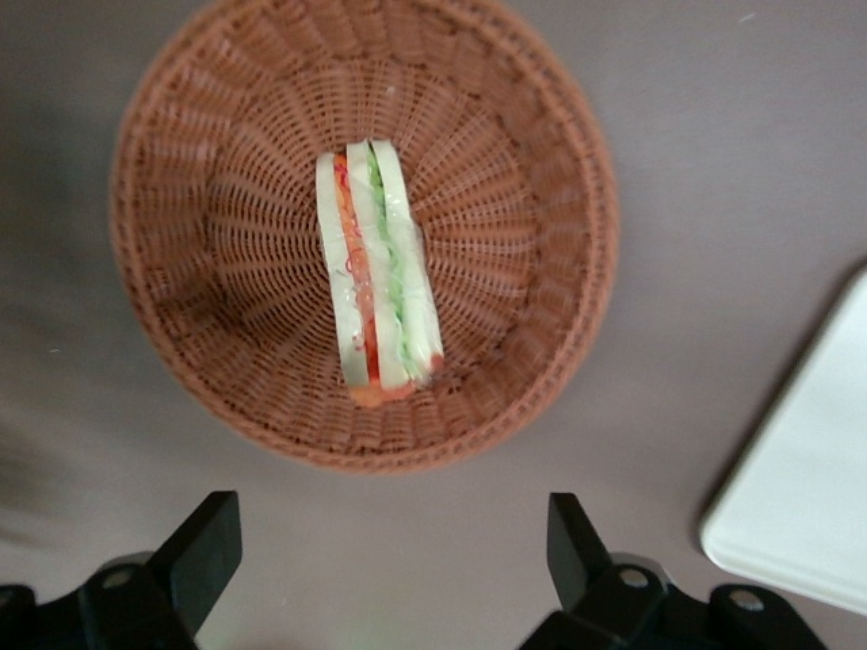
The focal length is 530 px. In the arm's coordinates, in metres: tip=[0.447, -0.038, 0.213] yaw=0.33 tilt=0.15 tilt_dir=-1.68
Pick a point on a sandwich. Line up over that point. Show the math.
Sandwich: at (386, 321)
Spot straight below the gripper: (424, 375)
Error right in the picture ≈ -0.019 m
Error up in the picture ≈ 0.025 m
Picture right, in the arm's axes = (cos(yaw), sin(yaw)) = (cos(0.33), sin(0.33)) = (0.946, 0.324)
Picture up, in the arm's axes = (-sin(yaw), cos(yaw)) = (-0.324, 0.946)
Move = error right × picture right + error up × picture up = -0.019 × (0.946, 0.324) + 0.025 × (-0.324, 0.946) = (-0.026, 0.017) m
Goal = tip + move = (0.447, -0.038) + (-0.026, 0.017) = (0.421, -0.021) m
Distance to move = √((-0.026)² + 0.017²) = 0.031 m
Lined up already (within 0.02 m)? 0.031 ≥ 0.02, so no
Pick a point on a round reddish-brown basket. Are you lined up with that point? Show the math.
Round reddish-brown basket: at (266, 84)
Spot straight below the gripper: (424, 375)
Error right in the picture ≈ -0.102 m
Error up in the picture ≈ 0.149 m
Picture right, in the arm's axes = (cos(yaw), sin(yaw)) = (cos(0.33), sin(0.33)) = (0.946, 0.324)
Picture up, in the arm's axes = (-sin(yaw), cos(yaw)) = (-0.324, 0.946)
Move = error right × picture right + error up × picture up = -0.102 × (0.946, 0.324) + 0.149 × (-0.324, 0.946) = (-0.145, 0.108) m
Goal = tip + move = (0.447, -0.038) + (-0.145, 0.108) = (0.302, 0.070) m
Distance to move = √((-0.145)² + 0.108²) = 0.181 m
Lined up (within 0.02 m)? 0.181 ≥ 0.02, so no
